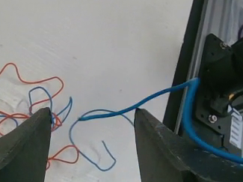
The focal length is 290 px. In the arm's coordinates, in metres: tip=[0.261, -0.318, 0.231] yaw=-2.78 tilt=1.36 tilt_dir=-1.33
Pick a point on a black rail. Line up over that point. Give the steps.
Black rail: pixel (188, 49)
Spot straight below the gripper: (1, 171)
Offset right in the image ≈ 0.309 m
Offset up in the image ≈ 0.238 m
Image right, in the arm's axes = (cos(yaw), sin(yaw)) = (cos(-2.78), sin(-2.78)) = (-0.935, -0.354)
Image up, in the arm's axes = (-sin(yaw), cos(yaw)) = (0.354, -0.935)
Move = offset right · image right + offset up · image up = 0.309 · (-0.935, -0.354) + 0.238 · (0.354, -0.935) = (-0.205, -0.332) m
Goal = tip + move = (0.261, -0.318) + (-0.205, -0.332) = (0.056, -0.650) m
Length of the move = √((-0.205)² + (-0.332)²) = 0.390 m
Lined up to begin with (within 0.02 m)? 0.390 ≥ 0.02, so no
